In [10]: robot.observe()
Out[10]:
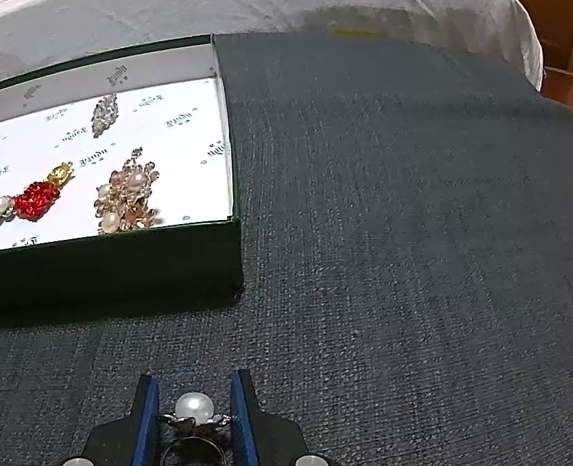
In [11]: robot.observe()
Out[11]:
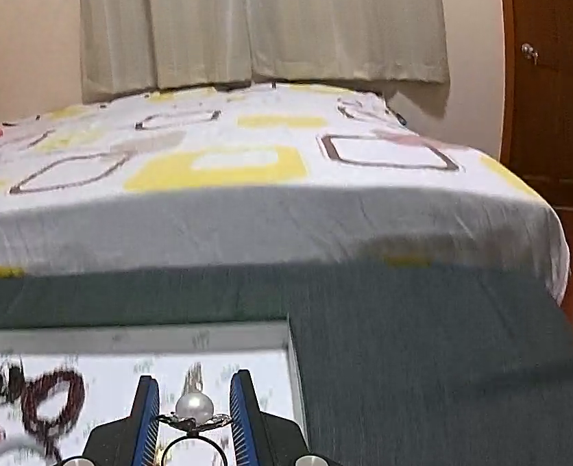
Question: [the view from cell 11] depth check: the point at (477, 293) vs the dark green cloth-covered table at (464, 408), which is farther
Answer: The more distant is the point at (477, 293).

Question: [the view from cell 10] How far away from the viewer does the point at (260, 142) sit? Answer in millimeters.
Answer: Approximately 237 millimeters.

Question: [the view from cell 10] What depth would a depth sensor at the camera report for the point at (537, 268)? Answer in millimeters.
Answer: It's 170 millimeters away.

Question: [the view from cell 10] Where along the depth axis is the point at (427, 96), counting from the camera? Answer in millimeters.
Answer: It's about 287 millimeters away.

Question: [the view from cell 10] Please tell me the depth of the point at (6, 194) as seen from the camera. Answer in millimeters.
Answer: It's roughly 207 millimeters from the lens.

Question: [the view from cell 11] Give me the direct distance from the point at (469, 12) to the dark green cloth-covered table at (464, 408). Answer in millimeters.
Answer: roughly 2002 millimeters

